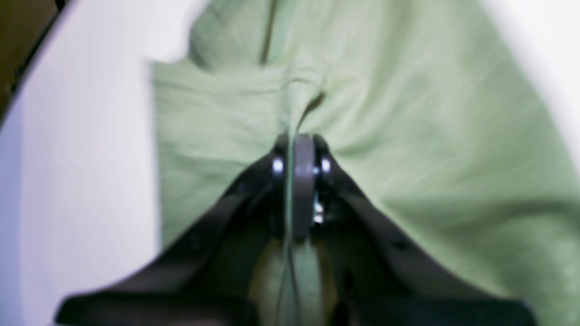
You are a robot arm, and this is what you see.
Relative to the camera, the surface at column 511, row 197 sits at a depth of 14 cm.
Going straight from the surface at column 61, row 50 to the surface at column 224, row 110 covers 21 cm.
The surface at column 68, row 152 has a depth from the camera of 21 cm.
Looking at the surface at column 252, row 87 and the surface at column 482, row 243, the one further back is the surface at column 252, row 87.
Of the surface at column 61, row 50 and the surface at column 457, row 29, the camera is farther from the surface at column 61, row 50.
